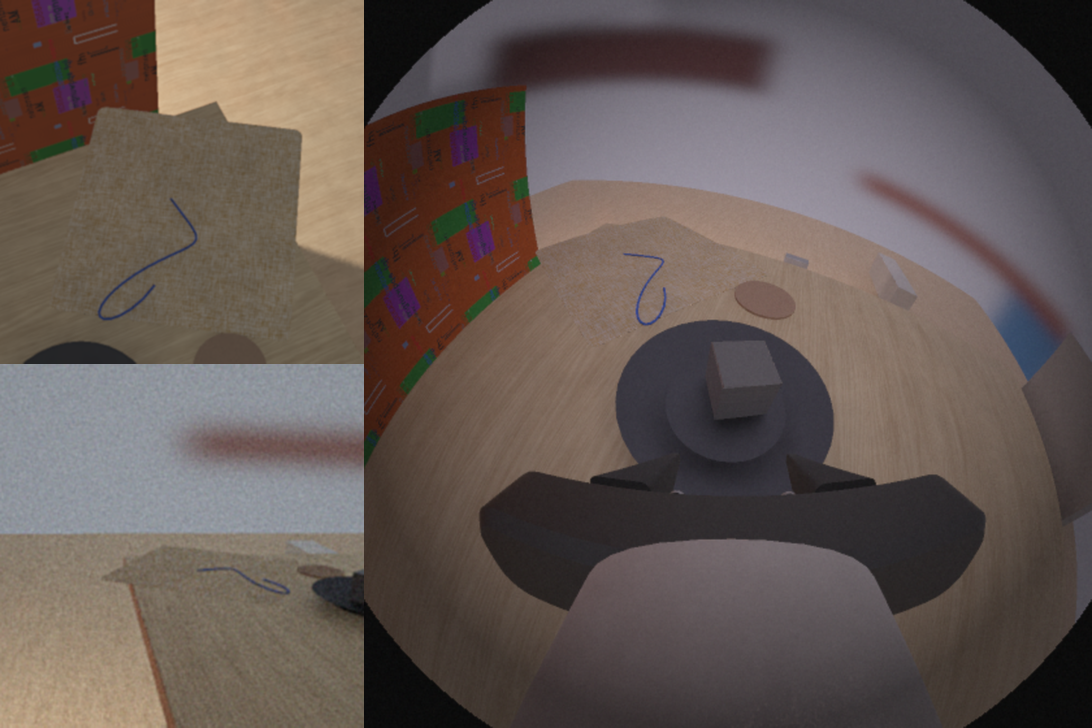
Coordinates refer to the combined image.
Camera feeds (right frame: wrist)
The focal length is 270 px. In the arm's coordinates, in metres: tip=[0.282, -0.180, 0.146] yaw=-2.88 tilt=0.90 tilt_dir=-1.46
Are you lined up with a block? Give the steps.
Block: at (742, 379)
Going straight down, the gripper lands at: (715, 493)
Error right in the image ≈ 0.013 m
Error up in the image ≈ 0.084 m
Image right, in the arm's axes = (cos(yaw), sin(yaw)) = (cos(-2.88), sin(-2.88)) = (-0.966, -0.259)
Image up, in the arm's axes = (-sin(yaw), cos(yaw)) = (0.259, -0.966)
Move = error right * image right + error up * image up = 0.013 * (-0.966, -0.259) + 0.084 * (0.259, -0.966) = (0.009, -0.085) m
New position = tip + move = (0.282, -0.180) + (0.009, -0.085) = (0.291, -0.265) m
Length of the move = sqrt(0.009^2 + (-0.085)^2) = 0.085 m
Lined up (within 0.02 m)? 0.085 >= 0.02, so no
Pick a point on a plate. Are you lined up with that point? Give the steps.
Plate: at (709, 444)
Going straight down, the gripper lands at: (715, 493)
Error right in the image ≈ -0.006 m
Error up in the image ≈ 0.048 m
Image right, in the arm's axes = (cos(yaw), sin(yaw)) = (cos(-2.88), sin(-2.88)) = (-0.966, -0.259)
Image up, in the arm's axes = (-sin(yaw), cos(yaw)) = (0.259, -0.966)
Move = error right * image right + error up * image up = -0.006 * (-0.966, -0.259) + 0.048 * (0.259, -0.966) = (0.018, -0.045) m
New position = tip + move = (0.282, -0.180) + (0.018, -0.045) = (0.300, -0.225) m
Length of the move = sqrt(0.018^2 + (-0.045)^2) = 0.048 m
Lined up (within 0.02 m)? 0.048 >= 0.02, so no
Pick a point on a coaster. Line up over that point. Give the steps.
Coaster: at (765, 299)
Going straight down, the gripper lands at: (715, 493)
Error right in the image ≈ 0.062 m
Error up in the image ≈ 0.283 m
Image right, in the arm's axes = (cos(yaw), sin(yaw)) = (cos(-2.88), sin(-2.88)) = (-0.966, -0.259)
Image up, in the arm's axes = (-sin(yaw), cos(yaw)) = (0.259, -0.966)
Move = error right * image right + error up * image up = 0.062 * (-0.966, -0.259) + 0.283 * (0.259, -0.966) = (0.013, -0.289) m
New position = tip + move = (0.282, -0.180) + (0.013, -0.289) = (0.295, -0.469) m
Length of the move = sqrt(0.013^2 + (-0.289)^2) = 0.289 m
Lined up before moving (within 0.02 m)? 0.289 >= 0.02, so no
